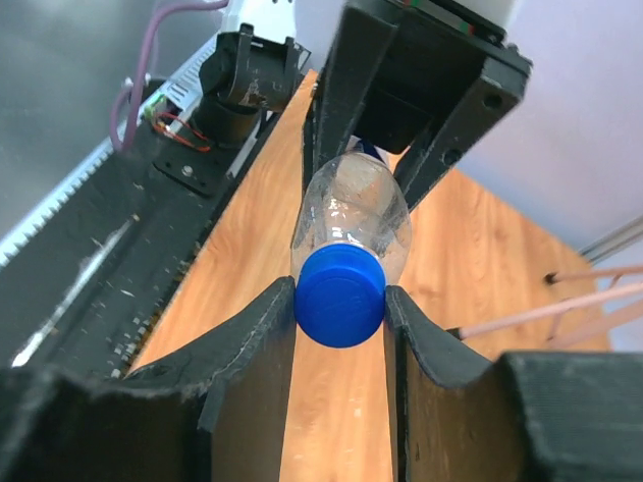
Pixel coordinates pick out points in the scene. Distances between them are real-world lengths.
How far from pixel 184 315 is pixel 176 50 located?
1.238 ft

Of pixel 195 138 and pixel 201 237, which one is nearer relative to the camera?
pixel 201 237

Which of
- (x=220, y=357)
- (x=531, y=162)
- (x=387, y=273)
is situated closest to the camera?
(x=220, y=357)

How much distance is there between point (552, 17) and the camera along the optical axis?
620mm

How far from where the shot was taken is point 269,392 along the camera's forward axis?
10.9 cm

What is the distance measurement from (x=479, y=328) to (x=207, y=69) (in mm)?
429

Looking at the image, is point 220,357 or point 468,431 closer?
point 468,431

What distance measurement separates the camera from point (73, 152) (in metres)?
0.444

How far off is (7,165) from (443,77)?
1.293 feet

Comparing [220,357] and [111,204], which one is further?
[111,204]

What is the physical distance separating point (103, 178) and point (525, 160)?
69.6cm

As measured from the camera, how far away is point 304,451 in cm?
39.6

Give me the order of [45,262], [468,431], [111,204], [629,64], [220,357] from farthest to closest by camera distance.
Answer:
1. [629,64]
2. [111,204]
3. [45,262]
4. [220,357]
5. [468,431]

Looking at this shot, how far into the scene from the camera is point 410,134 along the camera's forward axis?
228 millimetres

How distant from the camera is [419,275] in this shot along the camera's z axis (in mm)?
599

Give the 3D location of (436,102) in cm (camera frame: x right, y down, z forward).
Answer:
(5.5, -6.6, 20.4)

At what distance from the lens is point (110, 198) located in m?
0.435

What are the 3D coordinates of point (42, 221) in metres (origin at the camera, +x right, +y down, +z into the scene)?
(-0.238, -0.017, 0.393)

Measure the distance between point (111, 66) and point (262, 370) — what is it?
1.757ft

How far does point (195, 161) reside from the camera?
50.5 centimetres

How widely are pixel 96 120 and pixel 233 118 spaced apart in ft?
0.459

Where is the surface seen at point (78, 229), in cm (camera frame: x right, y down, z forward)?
(-21.4, -1.0, 40.4)

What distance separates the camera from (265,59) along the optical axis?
43.3 centimetres
